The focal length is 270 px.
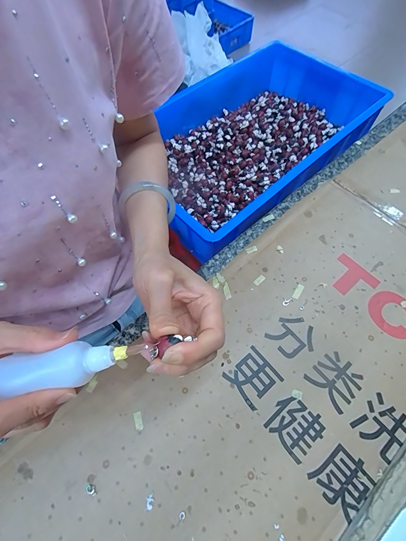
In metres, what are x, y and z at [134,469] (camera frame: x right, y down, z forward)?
(-0.066, 0.194, 0.266)

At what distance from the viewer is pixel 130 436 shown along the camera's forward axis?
10.92 inches

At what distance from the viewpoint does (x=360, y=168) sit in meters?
0.441

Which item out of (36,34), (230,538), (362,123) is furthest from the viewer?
(362,123)

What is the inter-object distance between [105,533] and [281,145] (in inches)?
34.26

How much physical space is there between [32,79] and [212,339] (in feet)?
0.671

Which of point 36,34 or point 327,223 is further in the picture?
point 327,223

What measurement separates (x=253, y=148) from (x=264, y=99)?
25.6 centimetres

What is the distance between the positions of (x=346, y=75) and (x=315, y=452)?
3.126 ft

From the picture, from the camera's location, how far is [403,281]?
349 millimetres

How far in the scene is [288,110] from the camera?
0.834 m

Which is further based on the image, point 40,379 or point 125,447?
point 125,447

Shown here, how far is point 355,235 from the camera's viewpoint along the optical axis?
1.245 feet

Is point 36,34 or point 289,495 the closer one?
point 36,34

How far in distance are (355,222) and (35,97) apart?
1.292 feet

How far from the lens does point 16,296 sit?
24.0 cm

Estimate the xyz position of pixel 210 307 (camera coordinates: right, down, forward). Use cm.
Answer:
(0.6, 3.0, 21.6)

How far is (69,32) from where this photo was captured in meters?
0.178

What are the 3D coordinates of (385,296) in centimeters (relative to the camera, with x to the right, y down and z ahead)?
(22.8, 3.3, 34.0)

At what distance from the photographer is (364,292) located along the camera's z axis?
344 mm

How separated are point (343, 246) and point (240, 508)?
32.2cm

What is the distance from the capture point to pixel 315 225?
1.276 feet

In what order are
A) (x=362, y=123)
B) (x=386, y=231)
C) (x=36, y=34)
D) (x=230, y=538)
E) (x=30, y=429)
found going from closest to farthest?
(x=36, y=34) < (x=30, y=429) < (x=230, y=538) < (x=386, y=231) < (x=362, y=123)
